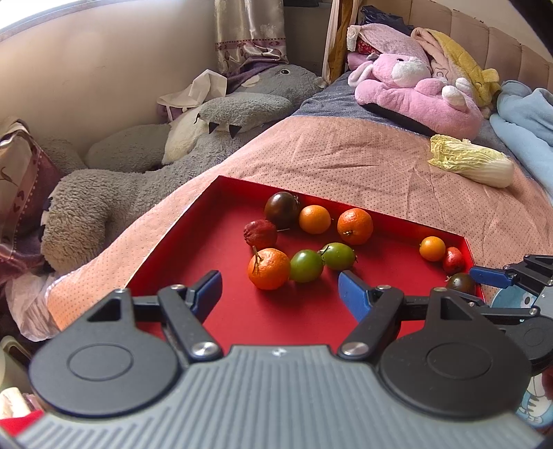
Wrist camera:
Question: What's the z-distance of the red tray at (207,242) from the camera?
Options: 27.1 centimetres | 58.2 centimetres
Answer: 27.1 centimetres

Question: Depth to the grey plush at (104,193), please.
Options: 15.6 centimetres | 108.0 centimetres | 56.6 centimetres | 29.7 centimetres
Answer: 56.6 centimetres

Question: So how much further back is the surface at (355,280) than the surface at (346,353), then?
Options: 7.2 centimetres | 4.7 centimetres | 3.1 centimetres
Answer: 7.2 centimetres

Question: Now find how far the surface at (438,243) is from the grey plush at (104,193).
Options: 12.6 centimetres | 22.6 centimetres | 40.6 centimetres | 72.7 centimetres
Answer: 72.7 centimetres

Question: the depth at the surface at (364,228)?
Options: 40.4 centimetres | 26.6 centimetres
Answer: 26.6 centimetres

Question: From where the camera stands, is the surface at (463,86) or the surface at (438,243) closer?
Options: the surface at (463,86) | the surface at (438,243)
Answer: the surface at (438,243)

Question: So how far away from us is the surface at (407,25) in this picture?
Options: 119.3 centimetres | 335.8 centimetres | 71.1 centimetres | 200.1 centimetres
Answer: 119.3 centimetres

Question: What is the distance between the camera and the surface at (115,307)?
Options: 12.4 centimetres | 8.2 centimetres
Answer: 8.2 centimetres

